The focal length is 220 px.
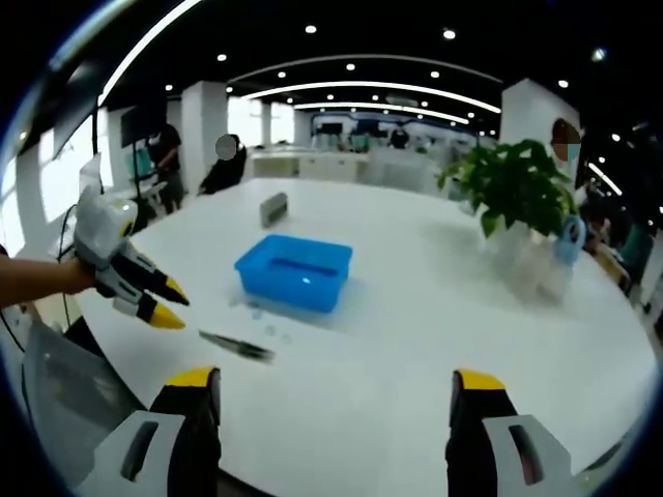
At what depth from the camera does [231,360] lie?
0.772 ft

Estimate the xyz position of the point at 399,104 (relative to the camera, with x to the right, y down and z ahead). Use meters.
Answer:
(1.513, -3.708, 3.966)

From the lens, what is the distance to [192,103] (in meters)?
2.260

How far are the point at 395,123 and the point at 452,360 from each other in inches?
214.28

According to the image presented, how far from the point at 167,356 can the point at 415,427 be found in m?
0.324

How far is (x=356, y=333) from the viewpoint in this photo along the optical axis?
287mm

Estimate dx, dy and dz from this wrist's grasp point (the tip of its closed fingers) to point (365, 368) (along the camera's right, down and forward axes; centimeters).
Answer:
(3.3, 6.5, 11.6)

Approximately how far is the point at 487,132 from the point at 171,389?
601.3 cm

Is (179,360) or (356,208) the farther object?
(356,208)

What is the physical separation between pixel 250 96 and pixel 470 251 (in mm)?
5555

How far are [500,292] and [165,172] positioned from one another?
2.625 meters

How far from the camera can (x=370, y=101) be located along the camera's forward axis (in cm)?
416.9

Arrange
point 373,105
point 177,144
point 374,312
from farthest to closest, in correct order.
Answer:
point 373,105 → point 177,144 → point 374,312

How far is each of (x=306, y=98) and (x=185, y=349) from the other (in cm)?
622.0

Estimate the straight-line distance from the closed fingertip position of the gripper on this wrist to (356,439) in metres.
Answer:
0.122

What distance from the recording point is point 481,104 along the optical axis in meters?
2.721

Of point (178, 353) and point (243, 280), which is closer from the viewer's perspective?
point (178, 353)

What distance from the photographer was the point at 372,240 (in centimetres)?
52.8

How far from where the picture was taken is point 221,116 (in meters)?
2.765

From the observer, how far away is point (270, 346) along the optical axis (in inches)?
10.30

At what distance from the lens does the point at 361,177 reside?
8.671 feet

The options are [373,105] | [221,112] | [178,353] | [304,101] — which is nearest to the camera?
[178,353]

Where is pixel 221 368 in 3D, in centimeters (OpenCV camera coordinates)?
(-14.0, 13.0, 22.3)

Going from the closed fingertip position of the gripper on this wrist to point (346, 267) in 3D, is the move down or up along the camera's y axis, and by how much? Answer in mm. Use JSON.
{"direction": "up", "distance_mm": 55}

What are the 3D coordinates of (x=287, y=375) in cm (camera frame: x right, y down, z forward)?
(-5.5, 13.1, 22.9)

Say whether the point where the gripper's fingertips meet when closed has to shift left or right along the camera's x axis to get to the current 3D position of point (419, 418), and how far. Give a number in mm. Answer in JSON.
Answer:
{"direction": "right", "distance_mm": 87}

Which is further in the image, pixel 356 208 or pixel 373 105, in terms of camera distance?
pixel 373 105
